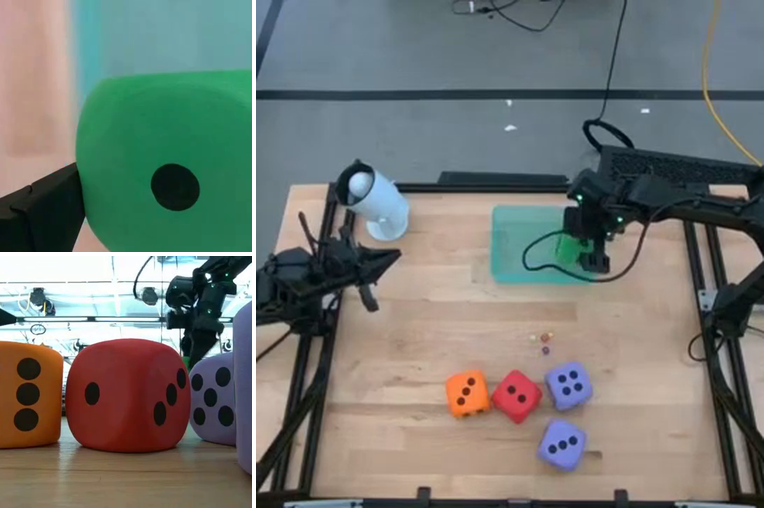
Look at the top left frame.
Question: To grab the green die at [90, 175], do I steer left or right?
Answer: Left

